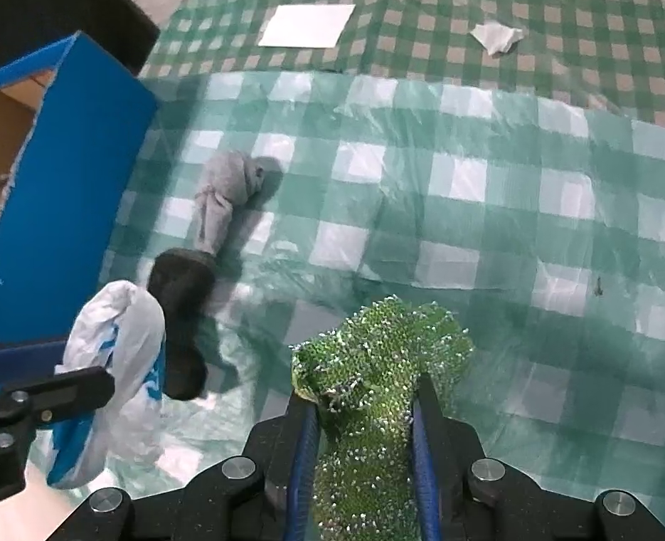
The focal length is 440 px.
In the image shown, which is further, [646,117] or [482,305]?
[646,117]

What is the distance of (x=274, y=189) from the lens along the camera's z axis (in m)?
0.300

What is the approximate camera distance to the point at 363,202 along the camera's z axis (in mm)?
276

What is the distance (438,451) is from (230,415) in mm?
215

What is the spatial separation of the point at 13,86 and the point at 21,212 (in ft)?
0.737

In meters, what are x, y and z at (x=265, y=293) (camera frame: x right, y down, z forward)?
(-0.043, 0.015, 0.283)

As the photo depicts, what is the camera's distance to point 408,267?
0.257 m

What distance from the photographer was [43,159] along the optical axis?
0.264 m

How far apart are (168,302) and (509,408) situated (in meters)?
0.214

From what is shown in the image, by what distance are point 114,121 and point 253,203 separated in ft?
0.502

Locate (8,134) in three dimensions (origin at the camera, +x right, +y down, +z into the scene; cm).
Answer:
(-39.0, -16.2, 40.2)

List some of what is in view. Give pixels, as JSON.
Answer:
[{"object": "springy green sequinned mesh scrubber", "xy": [375, 421]}]

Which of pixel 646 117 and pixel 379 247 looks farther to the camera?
pixel 646 117

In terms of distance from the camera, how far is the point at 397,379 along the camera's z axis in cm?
12.2

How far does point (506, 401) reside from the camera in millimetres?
220

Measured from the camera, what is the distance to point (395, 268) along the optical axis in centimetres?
25.9

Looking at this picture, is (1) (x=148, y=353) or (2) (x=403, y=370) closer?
(2) (x=403, y=370)

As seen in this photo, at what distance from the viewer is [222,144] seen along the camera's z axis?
1.074 ft
